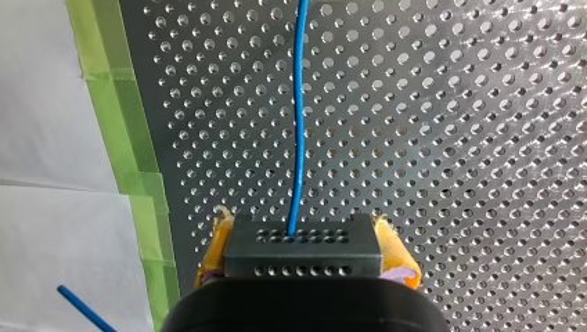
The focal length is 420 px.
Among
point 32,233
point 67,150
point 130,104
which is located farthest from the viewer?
point 32,233

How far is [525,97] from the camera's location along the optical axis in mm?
331

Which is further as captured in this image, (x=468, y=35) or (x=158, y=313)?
(x=158, y=313)

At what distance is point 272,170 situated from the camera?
15.71 inches

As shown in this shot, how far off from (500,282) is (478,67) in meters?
0.213

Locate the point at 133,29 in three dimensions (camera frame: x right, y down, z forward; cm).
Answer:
(-13.9, -12.7, 35.9)

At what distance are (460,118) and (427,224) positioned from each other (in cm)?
10.5

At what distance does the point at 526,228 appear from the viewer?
1.241 ft

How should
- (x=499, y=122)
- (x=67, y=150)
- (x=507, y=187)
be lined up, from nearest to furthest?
1. (x=499, y=122)
2. (x=507, y=187)
3. (x=67, y=150)

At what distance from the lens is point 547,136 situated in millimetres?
341

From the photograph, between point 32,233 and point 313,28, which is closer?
point 313,28

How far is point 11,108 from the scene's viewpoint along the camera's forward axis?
1.366 ft

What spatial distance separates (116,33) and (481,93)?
1.017 ft

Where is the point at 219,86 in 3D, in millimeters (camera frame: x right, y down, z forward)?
(-67, -81, 368)

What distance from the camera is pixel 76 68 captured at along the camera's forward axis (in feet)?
1.260

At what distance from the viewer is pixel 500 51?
320 mm

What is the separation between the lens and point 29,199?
0.466 meters

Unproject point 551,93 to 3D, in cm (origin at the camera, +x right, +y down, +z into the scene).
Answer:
(20.0, -6.6, 32.7)

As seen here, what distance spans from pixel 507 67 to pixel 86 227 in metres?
0.446

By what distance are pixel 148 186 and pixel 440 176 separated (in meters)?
0.284

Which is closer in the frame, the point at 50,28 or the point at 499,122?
the point at 499,122

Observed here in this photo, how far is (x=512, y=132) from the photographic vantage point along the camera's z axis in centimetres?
34.4

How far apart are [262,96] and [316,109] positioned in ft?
0.161
